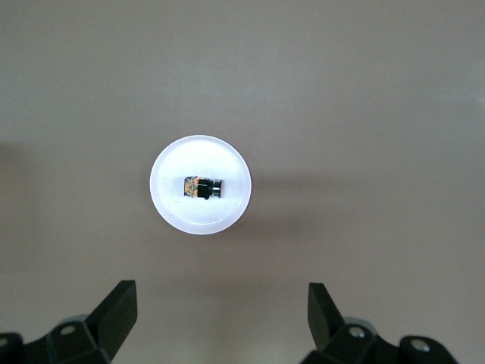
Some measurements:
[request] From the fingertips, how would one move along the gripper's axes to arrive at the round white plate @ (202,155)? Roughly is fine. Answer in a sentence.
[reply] The move is 61 mm to the left, 66 mm up and 382 mm forward.
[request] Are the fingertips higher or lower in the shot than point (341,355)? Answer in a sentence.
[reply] The fingertips are higher in the shot.
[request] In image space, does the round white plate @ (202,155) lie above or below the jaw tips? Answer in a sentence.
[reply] The round white plate @ (202,155) appears above the jaw tips in the photo.
